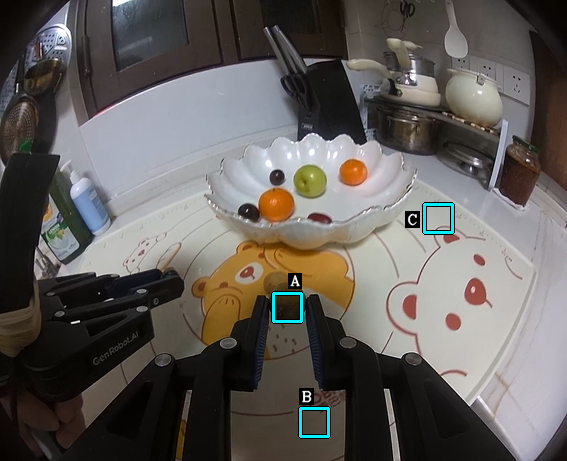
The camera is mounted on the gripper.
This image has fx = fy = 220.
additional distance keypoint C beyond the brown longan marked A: 160 mm
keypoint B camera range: 120 mm
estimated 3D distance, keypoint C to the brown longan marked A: 286 mm
